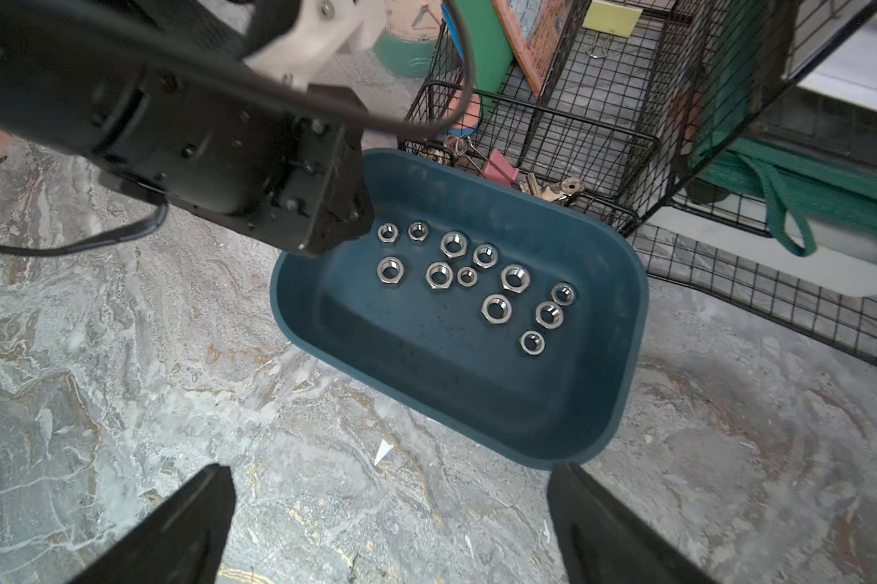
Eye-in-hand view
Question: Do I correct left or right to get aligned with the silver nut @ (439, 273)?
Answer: My answer: right.

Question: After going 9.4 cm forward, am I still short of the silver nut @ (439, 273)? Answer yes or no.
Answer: yes

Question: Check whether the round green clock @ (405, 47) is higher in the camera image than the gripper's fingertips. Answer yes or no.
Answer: Yes.

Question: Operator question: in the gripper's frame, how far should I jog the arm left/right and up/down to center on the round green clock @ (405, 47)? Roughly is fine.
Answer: Go 1 cm to the right and 13 cm up.

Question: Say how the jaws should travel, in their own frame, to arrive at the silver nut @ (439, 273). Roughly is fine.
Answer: Measured from the fingertips in gripper coordinates, the silver nut @ (439, 273) lies 4 cm to the right, 5 cm down and 22 cm forward.

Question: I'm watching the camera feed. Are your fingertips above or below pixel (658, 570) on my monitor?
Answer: The fingertips appear above pixel (658, 570) in the photo.

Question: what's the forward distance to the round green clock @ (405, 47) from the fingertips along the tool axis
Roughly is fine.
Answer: Close to 38 cm.

